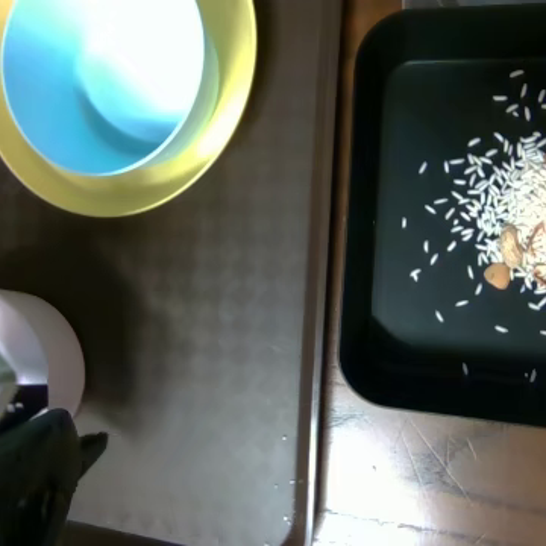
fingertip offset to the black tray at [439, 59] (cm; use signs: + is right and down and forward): [+6.6, -6.5, +20.8]
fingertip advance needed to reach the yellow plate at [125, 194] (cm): 21.6
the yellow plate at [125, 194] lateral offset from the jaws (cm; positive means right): -11.4
